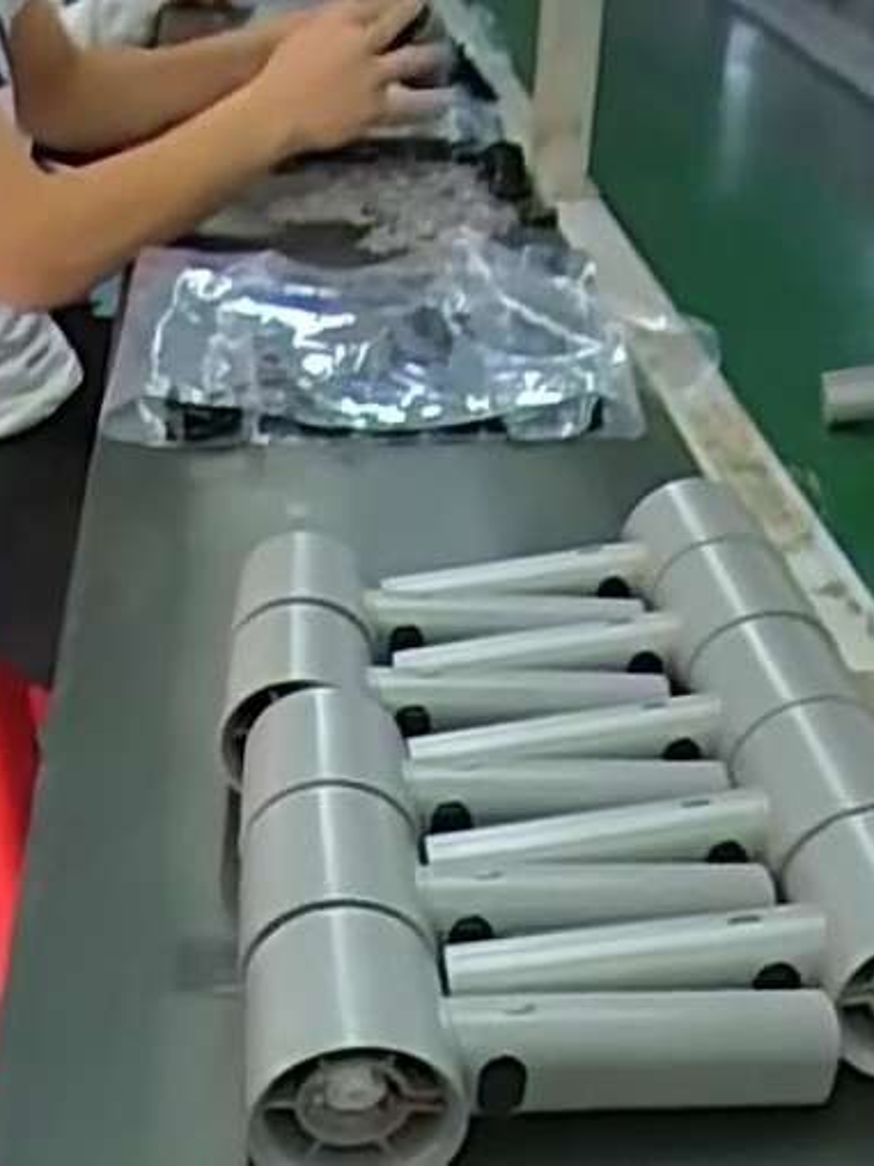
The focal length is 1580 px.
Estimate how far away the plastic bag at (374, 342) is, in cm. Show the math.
Endpoints: (114, 356), (627, 349)
Actual size ≈ 30.6 cm
Apparent size = √((627 − 114)² + (356 − 349)²) = 513 px
Distance = focal length × actual size / apparent size = 1580 × 30.6 / 513 = 94.2 cm
